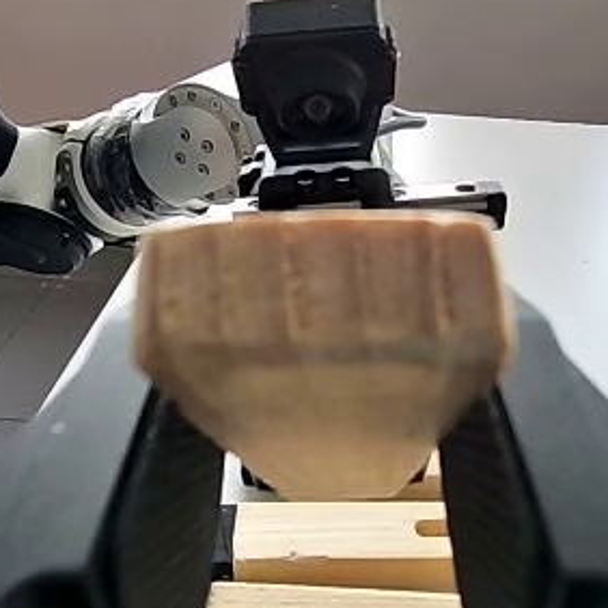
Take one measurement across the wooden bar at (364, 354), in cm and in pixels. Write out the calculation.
Physical span ≈ 3.6 cm
Endpoints: (136, 354), (507, 354)
Span in pixels = 507 - 136 = 371 px
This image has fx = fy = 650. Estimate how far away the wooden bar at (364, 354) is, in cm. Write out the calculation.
Distance from the camera = focal length × physical span / span in pixels = 650 × 3.6 / 371 = 6.3 cm
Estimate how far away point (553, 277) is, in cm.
53.8
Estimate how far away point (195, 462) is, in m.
0.078
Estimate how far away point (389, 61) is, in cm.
20.7
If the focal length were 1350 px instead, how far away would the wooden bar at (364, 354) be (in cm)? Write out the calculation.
Distance from the camera = focal length × physical span / span in pixels = 1350 × 3.6 / 371 = 13.1 cm
